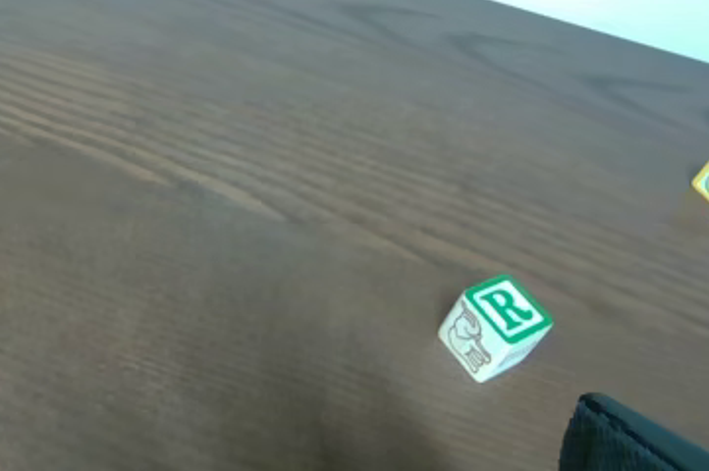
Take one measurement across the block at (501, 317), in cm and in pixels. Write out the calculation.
Actual size ≈ 4.1 cm
Opposite edges: (459, 360), (526, 293)
Size in pixels = √((526 - 459)² + (360 - 293)²) = 95 px
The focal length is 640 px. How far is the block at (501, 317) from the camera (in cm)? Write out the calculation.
Distance = focal length × actual size / size in pixels = 640 × 4.1 / 95 = 27.6 cm
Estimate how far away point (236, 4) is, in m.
0.48
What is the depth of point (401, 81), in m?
0.45
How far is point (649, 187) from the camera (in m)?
0.41
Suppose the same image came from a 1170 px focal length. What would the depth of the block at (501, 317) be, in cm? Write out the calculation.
Distance = focal length × actual size / size in pixels = 1170 × 4.1 / 95 = 50.5 cm
